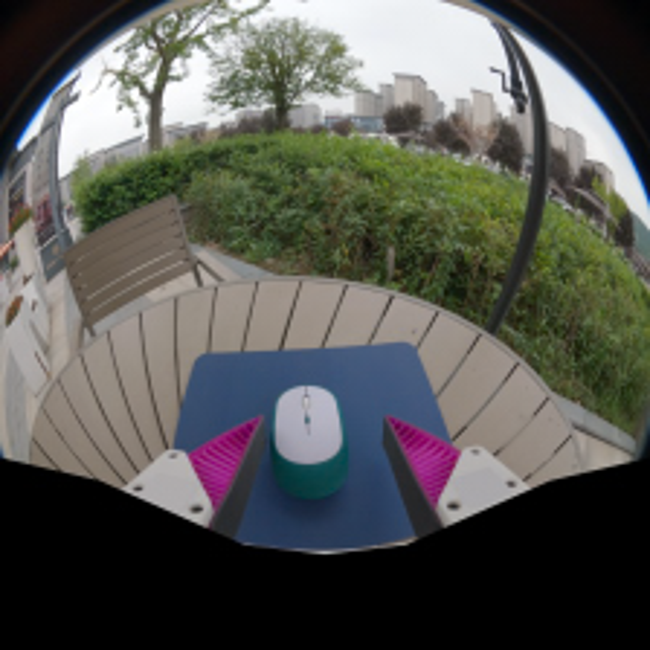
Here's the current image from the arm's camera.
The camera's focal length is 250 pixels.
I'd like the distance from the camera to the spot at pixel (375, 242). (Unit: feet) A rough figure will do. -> about 5 ft
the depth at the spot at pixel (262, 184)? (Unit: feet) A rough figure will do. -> about 6 ft
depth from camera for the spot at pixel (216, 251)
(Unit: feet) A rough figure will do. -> about 7 ft
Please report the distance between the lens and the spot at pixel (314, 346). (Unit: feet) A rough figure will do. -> about 1 ft
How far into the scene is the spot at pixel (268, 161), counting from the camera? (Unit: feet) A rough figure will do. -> about 7 ft
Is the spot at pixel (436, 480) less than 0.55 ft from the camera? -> yes
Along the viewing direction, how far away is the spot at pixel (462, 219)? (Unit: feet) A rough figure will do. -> about 4 ft
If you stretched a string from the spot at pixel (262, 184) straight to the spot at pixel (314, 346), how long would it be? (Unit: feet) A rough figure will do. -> about 7 ft
